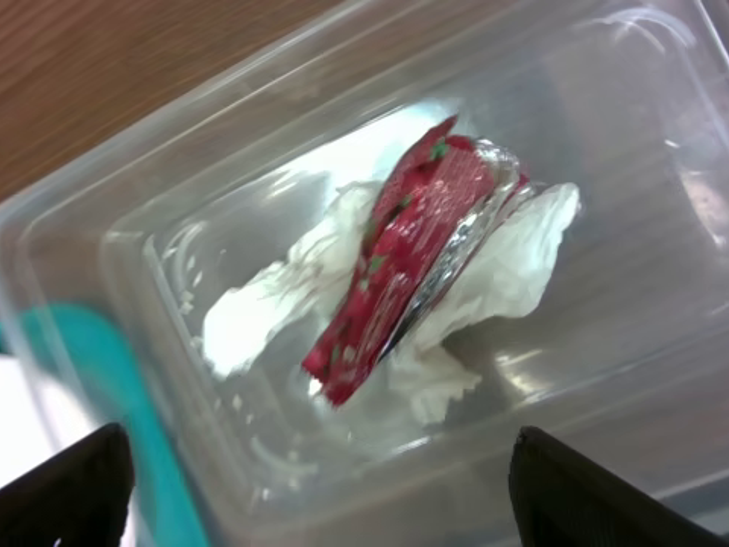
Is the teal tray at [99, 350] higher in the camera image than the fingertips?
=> yes
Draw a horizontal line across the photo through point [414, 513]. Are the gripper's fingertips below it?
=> no
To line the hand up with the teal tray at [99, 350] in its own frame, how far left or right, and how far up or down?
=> 120 mm left / 78 mm down
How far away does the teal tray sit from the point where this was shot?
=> 267 mm
